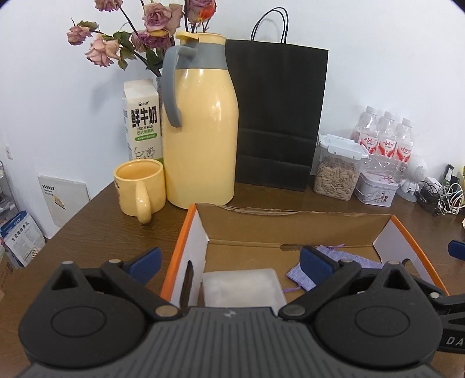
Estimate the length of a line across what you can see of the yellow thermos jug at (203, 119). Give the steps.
Actual size ≈ 13.0 cm
Edge pixels: (161, 120), (238, 119)
Size in pixels = √((238 − 161)² + (120 − 119)²) = 77 px
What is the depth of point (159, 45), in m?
0.325
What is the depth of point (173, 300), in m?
0.172
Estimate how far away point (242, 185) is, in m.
0.500
